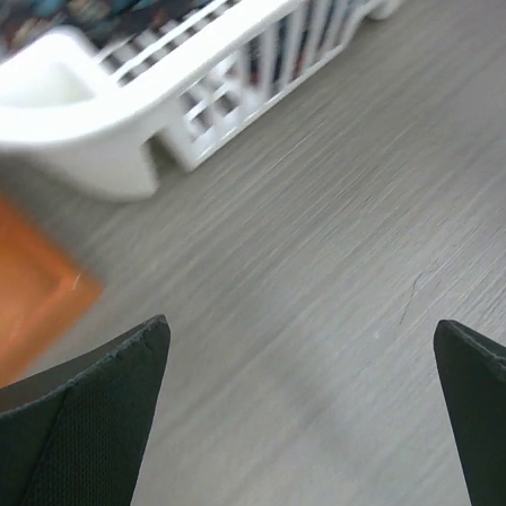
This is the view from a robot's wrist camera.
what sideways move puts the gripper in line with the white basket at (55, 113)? left: 119 millimeters
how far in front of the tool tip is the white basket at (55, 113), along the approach 110 millimeters
